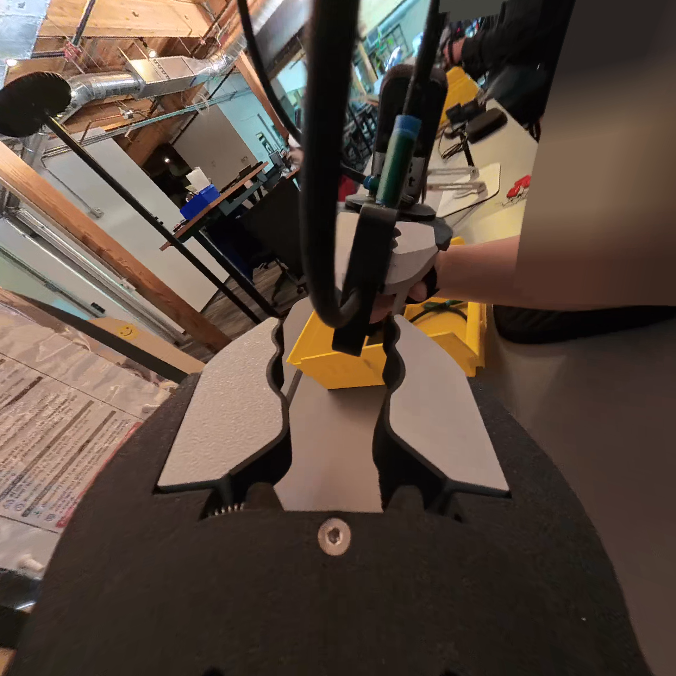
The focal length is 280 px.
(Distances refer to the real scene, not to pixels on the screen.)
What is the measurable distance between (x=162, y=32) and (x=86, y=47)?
972 millimetres

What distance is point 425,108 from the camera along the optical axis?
19.3 cm

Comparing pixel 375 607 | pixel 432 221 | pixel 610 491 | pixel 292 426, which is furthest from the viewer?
pixel 292 426

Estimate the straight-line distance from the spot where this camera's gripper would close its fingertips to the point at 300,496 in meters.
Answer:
0.359

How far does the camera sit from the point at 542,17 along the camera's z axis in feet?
4.020

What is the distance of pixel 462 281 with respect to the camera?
0.297 metres

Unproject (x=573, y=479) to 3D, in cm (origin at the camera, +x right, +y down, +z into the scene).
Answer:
(21.1, 12.7, 25.5)

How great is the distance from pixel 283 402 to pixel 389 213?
80 mm

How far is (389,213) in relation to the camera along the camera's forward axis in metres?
0.108

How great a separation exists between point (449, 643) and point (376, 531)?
0.053 feet

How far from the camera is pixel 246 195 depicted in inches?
101.20

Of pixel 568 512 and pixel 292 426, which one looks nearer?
pixel 568 512

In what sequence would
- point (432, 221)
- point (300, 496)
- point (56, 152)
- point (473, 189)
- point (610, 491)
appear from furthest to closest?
point (56, 152), point (473, 189), point (300, 496), point (610, 491), point (432, 221)

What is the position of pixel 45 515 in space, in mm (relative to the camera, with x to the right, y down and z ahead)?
(-292, 178, 284)

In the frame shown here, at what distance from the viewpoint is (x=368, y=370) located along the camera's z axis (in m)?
0.437

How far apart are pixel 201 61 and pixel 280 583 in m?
6.699

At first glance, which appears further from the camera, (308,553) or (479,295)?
(479,295)

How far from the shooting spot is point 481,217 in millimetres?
708

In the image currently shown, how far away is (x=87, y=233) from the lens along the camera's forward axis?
7.857 ft

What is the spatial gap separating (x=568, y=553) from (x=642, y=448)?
0.975 feet

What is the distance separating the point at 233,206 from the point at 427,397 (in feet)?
8.869

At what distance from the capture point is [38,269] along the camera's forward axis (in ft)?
10.180

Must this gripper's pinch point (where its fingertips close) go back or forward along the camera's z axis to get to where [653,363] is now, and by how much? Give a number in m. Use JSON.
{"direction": "forward", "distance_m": 0.136}

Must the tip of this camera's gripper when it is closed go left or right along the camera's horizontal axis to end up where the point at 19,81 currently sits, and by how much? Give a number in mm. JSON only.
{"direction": "left", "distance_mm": 1400}

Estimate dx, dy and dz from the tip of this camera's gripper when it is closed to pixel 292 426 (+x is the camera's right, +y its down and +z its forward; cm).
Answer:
(-8.3, 17.1, 37.9)

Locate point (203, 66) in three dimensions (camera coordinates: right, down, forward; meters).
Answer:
(-2.149, -4.334, 4.526)

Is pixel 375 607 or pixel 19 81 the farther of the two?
pixel 19 81
